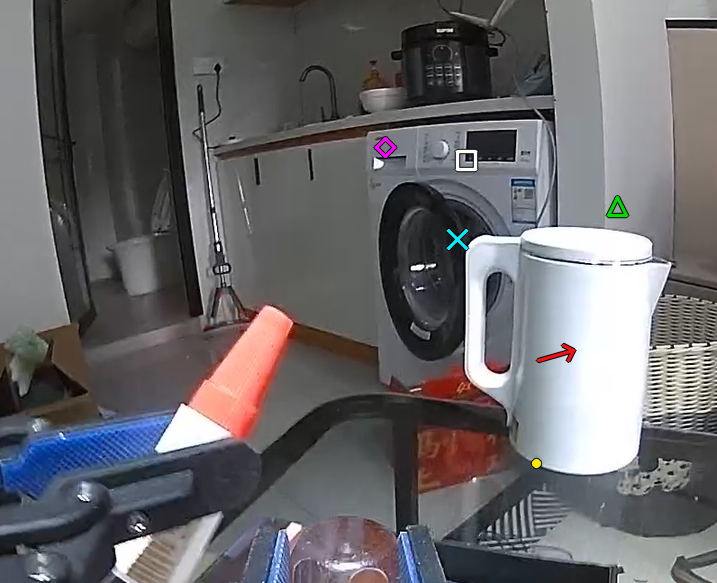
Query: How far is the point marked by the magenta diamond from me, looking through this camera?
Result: around 1.61 metres
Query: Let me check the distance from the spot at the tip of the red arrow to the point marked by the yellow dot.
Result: around 0.13 metres
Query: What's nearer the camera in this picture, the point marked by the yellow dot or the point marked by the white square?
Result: the point marked by the yellow dot
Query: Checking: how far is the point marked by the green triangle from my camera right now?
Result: around 1.22 metres
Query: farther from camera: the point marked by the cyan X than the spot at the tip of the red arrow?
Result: yes
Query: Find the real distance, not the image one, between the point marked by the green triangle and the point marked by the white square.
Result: around 0.40 metres
